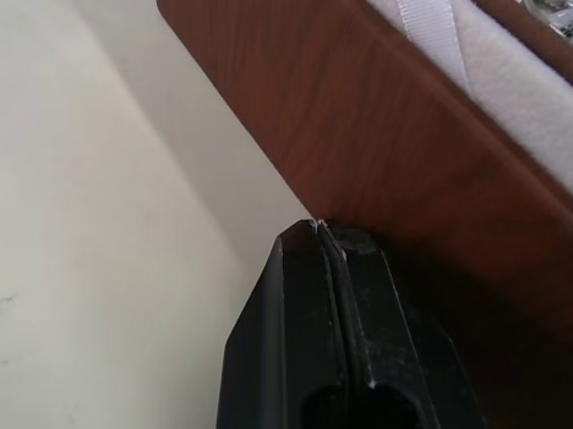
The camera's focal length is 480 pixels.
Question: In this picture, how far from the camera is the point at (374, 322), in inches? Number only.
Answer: 2.5

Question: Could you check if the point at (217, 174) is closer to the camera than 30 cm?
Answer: Yes

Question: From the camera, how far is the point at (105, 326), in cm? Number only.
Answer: 9.5

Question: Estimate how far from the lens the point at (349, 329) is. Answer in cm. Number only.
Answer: 6.2

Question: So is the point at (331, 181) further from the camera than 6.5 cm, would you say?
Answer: Yes

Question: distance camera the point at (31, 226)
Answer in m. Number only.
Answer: 0.101

